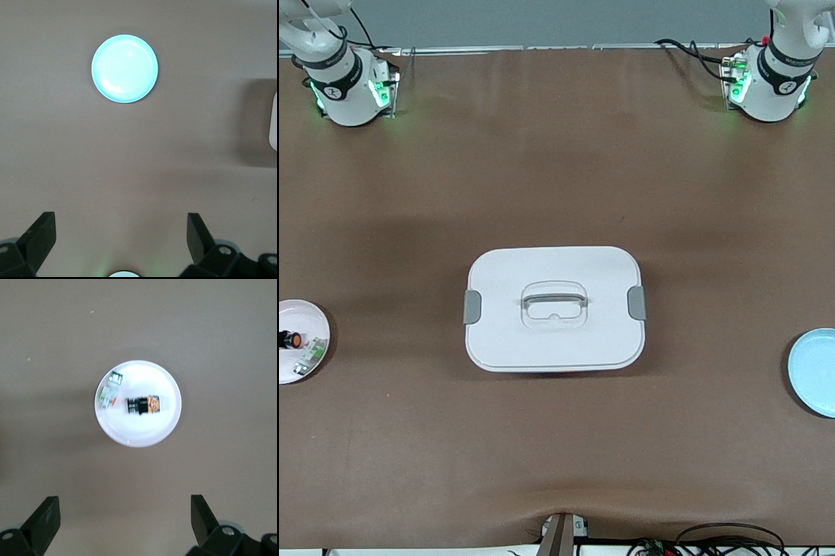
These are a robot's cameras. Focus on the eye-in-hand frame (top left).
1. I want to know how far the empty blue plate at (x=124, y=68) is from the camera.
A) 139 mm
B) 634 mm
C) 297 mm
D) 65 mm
B) 634 mm
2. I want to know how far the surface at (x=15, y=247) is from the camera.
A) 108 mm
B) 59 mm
A) 108 mm
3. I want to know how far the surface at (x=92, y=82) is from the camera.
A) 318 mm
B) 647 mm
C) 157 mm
B) 647 mm
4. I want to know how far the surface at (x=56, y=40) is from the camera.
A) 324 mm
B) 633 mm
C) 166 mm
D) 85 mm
B) 633 mm
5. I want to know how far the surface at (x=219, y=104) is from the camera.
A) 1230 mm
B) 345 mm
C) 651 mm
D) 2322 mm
C) 651 mm
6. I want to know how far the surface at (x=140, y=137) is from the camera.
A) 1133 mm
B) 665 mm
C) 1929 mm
B) 665 mm
